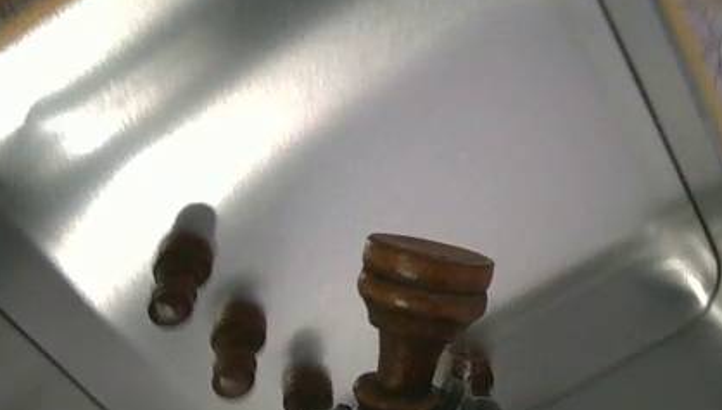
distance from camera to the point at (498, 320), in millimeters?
226 mm.
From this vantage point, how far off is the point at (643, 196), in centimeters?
21.2 cm.
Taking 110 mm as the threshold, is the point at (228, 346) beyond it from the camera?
Yes.
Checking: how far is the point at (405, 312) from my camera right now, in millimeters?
88 mm.
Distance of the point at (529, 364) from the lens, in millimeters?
235 mm.
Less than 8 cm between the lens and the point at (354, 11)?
No.
